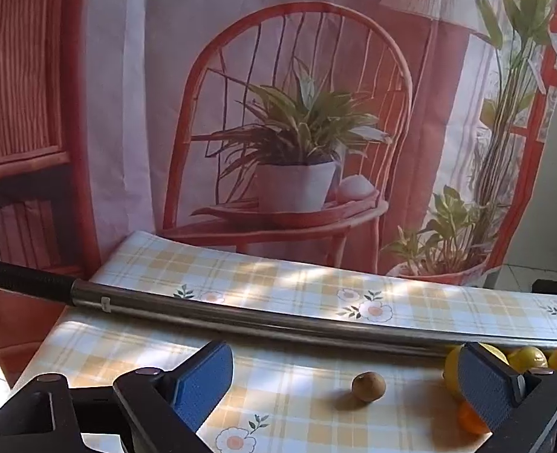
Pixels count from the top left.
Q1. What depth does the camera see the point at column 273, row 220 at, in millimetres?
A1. about 735 millimetres

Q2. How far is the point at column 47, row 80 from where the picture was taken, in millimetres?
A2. about 479 millimetres

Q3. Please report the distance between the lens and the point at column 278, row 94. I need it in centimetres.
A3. about 63.5 centimetres

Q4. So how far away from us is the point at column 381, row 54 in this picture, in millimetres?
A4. about 675 millimetres

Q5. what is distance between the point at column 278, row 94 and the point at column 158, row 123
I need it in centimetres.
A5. about 17.7 centimetres

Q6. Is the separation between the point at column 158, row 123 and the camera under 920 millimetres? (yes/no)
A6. yes

